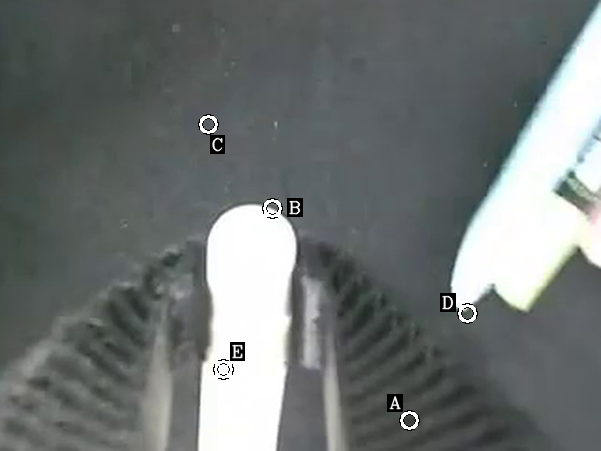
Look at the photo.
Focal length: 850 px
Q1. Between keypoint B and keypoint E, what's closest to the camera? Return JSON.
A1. {"result": "keypoint E"}

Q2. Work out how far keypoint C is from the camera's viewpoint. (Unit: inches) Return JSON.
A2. {"result_in": 7.6}

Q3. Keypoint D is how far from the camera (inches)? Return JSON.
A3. {"result_in": 8.4}

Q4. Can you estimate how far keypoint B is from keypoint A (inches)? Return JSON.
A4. {"result_in": 4.3}

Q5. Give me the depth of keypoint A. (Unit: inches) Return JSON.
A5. {"result_in": 3.8}

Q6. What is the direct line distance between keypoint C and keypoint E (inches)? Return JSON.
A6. {"result_in": 3.1}

